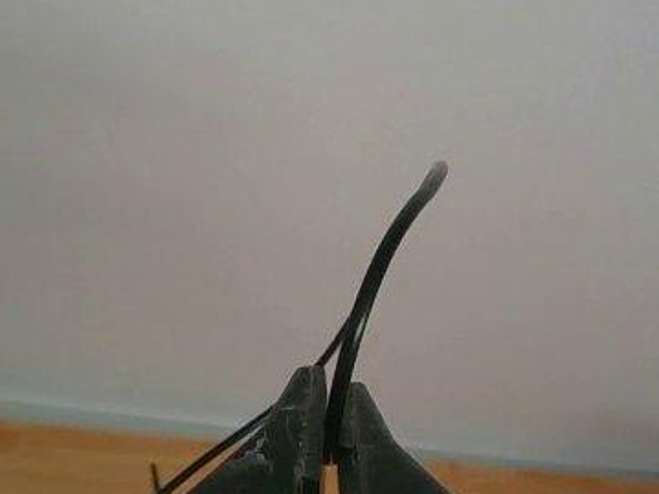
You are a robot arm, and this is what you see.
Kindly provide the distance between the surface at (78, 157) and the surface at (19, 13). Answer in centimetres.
10.0
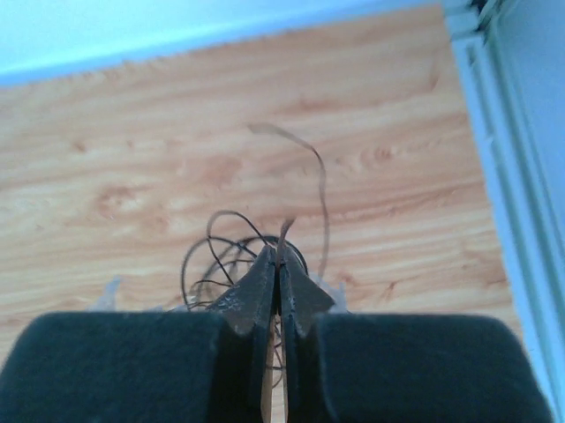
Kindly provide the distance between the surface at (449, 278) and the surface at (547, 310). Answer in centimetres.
8.9
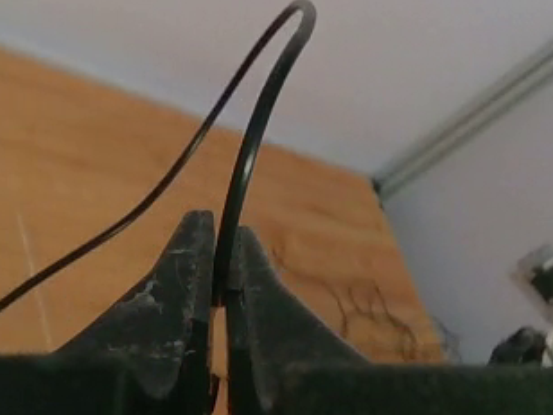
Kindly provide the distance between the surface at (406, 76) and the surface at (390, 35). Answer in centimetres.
9.0
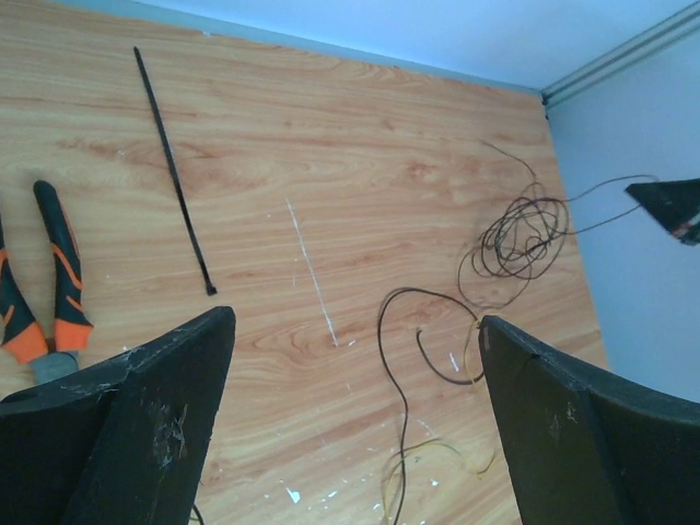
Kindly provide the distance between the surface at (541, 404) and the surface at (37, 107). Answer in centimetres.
42.7
